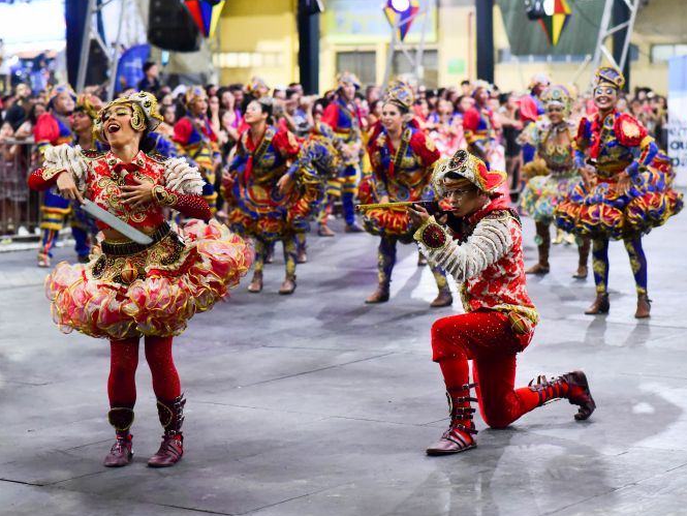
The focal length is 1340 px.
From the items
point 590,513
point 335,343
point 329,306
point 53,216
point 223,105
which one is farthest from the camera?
point 223,105

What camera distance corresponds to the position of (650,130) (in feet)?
87.6

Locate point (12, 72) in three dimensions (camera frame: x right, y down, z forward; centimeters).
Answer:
(-724, -405, 2926)

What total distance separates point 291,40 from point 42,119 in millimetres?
24128

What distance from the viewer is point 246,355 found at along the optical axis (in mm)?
9329

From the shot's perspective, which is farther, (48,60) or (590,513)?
(48,60)

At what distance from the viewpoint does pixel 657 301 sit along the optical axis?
11.4 meters

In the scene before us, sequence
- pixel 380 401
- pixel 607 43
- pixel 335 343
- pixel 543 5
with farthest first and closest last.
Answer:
1. pixel 607 43
2. pixel 543 5
3. pixel 335 343
4. pixel 380 401

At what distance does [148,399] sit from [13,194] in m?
9.23

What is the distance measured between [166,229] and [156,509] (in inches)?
56.8

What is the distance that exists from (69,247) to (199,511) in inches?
444

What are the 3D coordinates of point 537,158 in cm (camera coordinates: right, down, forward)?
(199, -102, 1377)

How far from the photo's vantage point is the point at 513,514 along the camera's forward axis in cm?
541

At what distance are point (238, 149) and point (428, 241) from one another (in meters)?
6.09

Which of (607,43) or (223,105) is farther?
(607,43)

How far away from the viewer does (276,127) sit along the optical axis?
11964 millimetres

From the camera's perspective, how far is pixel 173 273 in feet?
20.7

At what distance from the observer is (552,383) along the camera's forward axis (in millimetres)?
6965

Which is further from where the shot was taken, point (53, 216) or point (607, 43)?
point (607, 43)

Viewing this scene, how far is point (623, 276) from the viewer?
42.7 ft

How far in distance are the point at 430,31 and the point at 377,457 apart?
31.7 metres

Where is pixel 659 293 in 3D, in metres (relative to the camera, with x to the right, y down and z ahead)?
(2.80, 0.31, 11.88)

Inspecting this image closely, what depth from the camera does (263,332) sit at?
10283 millimetres
